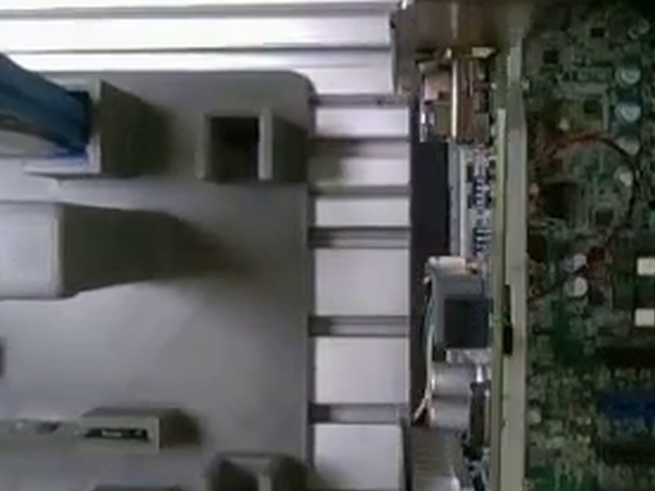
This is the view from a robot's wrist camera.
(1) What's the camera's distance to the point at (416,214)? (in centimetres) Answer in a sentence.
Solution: The point at (416,214) is at a depth of 39.7 centimeters.
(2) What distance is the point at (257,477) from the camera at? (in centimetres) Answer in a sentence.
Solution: Relative to the camera, the point at (257,477) sits at a depth of 40.7 centimeters.
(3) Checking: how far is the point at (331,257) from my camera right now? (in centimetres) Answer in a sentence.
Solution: From the viewpoint of this photo, the point at (331,257) is 41.9 centimeters away.
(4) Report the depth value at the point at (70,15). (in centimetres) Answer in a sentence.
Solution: The camera is separated from the point at (70,15) by 43.2 centimeters.
